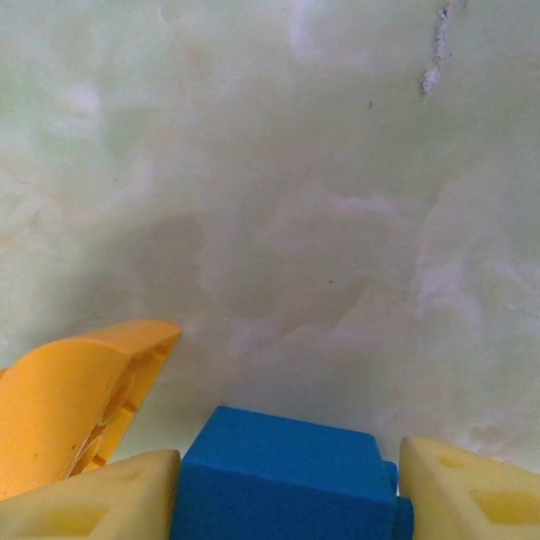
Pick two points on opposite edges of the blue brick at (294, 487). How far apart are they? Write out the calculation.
Physical size ≈ 3.8 cm
Edge pixels: (178, 487), (393, 487)
Size in the image = 393 − 178 = 215 px
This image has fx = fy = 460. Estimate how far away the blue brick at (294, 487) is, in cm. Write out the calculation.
Distance from the camera = focal length × physical size / size in the image = 460 × 3.8 / 215 = 8.1 cm
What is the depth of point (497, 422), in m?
0.107
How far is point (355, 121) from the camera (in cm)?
10.6
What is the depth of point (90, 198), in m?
0.112
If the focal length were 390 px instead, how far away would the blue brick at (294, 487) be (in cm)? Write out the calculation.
Distance from the camera = focal length × physical size / size in the image = 390 × 3.8 / 215 = 6.9 cm
